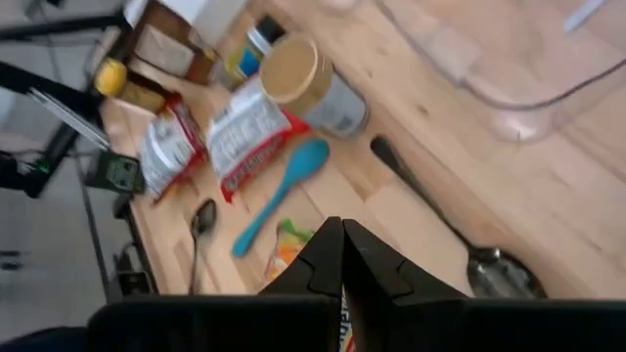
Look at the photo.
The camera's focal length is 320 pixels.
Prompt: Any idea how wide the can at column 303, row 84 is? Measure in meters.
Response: 0.050 meters

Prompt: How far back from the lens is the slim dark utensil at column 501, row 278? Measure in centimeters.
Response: 24.3 centimeters

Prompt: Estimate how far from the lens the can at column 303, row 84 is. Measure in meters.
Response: 0.248 meters

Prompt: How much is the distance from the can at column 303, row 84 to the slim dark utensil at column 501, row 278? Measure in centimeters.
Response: 21.4 centimeters

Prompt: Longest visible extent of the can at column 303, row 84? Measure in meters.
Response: 0.116 meters

